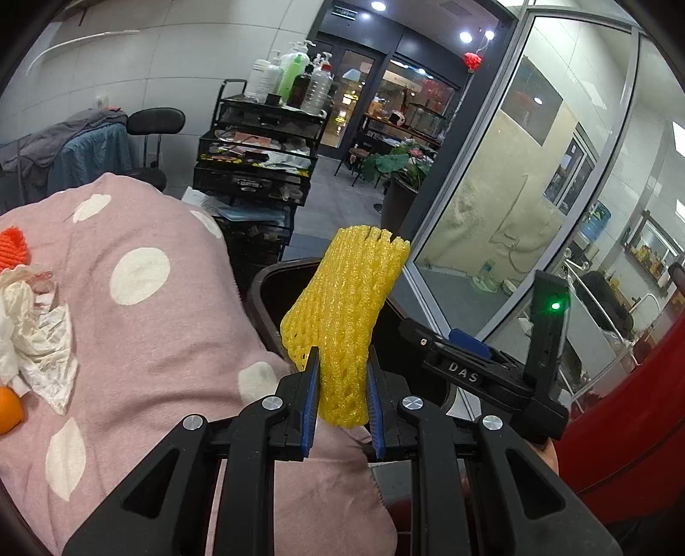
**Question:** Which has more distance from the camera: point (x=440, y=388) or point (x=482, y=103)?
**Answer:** For point (x=482, y=103) versus point (x=440, y=388), the deeper object is point (x=482, y=103).

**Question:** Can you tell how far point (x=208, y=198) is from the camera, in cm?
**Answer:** Relative to the camera, point (x=208, y=198) sits at a depth of 69.1 cm.

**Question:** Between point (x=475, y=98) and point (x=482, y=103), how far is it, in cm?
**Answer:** Taking depth into account, point (x=482, y=103) and point (x=475, y=98) are 6.8 cm apart.

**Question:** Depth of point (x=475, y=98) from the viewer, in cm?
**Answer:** The photo places point (x=475, y=98) at a depth of 108.0 cm.

